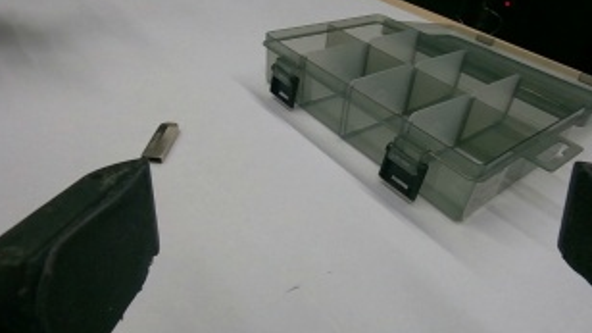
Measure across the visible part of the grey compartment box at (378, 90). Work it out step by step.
Actual size ≈ 21.1 cm
Edge pixels: (265, 46), (561, 163)
Size in the image = sqrt((561 - 265)^2 + (163 - 46)^2) = 318 px
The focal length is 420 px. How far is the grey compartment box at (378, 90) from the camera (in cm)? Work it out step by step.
Depth = focal length * actual size / size in the image = 420 * 21.1 / 318 = 27.9 cm
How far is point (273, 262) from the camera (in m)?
0.19
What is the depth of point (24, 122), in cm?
26.1
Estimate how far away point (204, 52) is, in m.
0.37
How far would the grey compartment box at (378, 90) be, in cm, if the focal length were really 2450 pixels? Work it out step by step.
Depth = focal length * actual size / size in the image = 2450 * 21.1 / 318 = 162.6 cm
